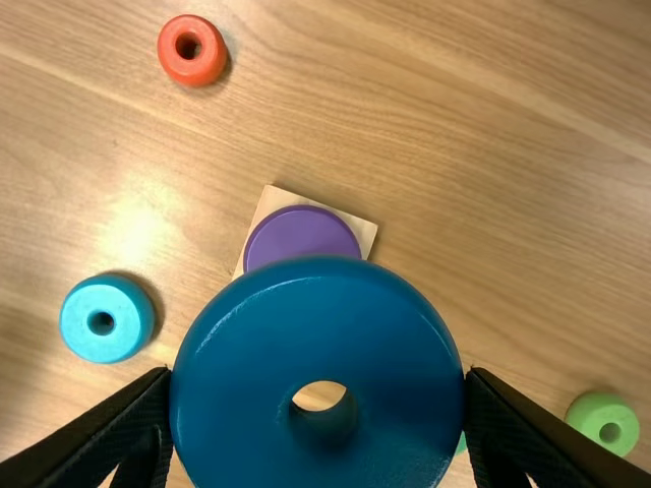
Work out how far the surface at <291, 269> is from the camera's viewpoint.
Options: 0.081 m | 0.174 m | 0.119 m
0.081 m
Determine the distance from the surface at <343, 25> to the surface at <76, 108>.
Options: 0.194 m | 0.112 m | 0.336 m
0.194 m
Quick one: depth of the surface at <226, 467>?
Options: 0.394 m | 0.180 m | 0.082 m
0.082 m
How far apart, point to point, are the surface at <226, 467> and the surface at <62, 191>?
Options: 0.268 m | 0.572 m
0.268 m
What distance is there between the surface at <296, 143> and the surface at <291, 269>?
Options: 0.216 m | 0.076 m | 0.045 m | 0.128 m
0.216 m
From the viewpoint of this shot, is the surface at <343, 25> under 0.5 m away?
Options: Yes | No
Yes
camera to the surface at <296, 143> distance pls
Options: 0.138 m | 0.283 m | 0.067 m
0.283 m
